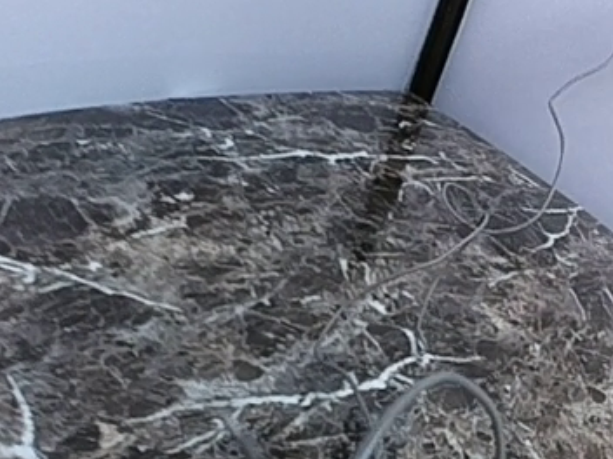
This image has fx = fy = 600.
[request] More than 180cm between the camera and the spot at (495, 25)?
[reply] No
[request] How much distance lies between the spot at (356, 181) and the spot at (375, 141), point to point (centimeters)? Just the number.
[reply] 10.8
[request] Estimate the distance from the camera to the spot at (28, 51). (Unit: centimeters) Just the number.
[reply] 48.9
[request] From this vantage point, how far off is the spot at (394, 202) (centimeters)? Just the number.
[reply] 52.1
[request] Would you say the spot at (356, 181) or the spot at (375, 141) is farther from the camera?
[reply] spot at (375, 141)
[request] What is the true 3D distance from the spot at (28, 51) to the spot at (166, 287) (centimeters)? Just the number.
[reply] 29.6
[request] distance camera the spot at (180, 232)
(Unit: centimeters) Just the number.
[reply] 39.9
